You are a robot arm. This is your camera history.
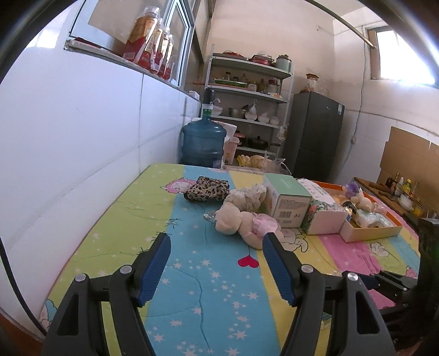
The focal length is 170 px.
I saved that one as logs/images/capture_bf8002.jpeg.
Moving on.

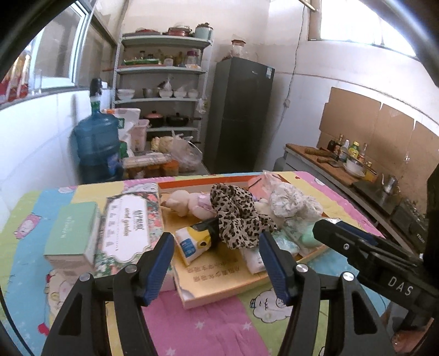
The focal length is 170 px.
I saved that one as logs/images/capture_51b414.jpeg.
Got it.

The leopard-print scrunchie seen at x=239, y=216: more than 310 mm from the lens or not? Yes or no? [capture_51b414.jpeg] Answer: No.
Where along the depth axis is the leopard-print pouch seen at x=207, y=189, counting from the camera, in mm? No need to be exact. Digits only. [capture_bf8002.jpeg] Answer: 316
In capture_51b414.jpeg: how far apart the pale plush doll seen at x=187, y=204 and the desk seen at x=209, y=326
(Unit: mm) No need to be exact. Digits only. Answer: 179
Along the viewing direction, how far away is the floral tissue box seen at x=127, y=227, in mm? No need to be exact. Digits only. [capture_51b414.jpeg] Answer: 169
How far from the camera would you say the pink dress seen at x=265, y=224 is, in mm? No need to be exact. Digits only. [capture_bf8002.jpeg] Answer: 225
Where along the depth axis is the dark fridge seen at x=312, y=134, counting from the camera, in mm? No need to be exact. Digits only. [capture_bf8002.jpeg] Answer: 1666
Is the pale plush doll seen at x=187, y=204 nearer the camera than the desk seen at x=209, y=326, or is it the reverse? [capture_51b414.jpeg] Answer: desk
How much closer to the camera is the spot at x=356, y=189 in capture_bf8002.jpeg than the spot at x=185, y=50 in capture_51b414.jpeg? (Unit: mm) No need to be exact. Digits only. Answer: 1175
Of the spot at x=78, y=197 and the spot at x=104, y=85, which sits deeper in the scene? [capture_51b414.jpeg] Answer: spot at x=104, y=85
